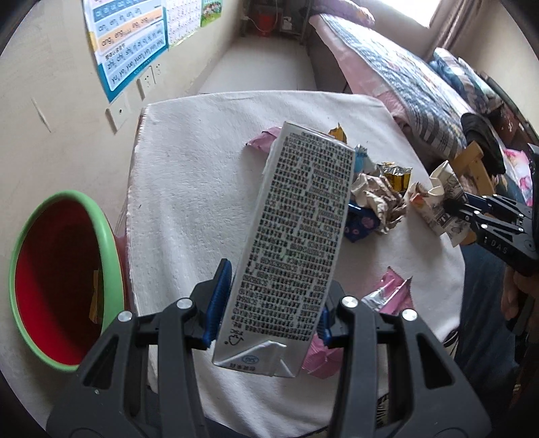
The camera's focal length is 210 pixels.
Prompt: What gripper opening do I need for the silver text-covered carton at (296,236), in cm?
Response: Something like 3.6 cm.

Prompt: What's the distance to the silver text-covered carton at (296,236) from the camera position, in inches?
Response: Close to 3.0 in.

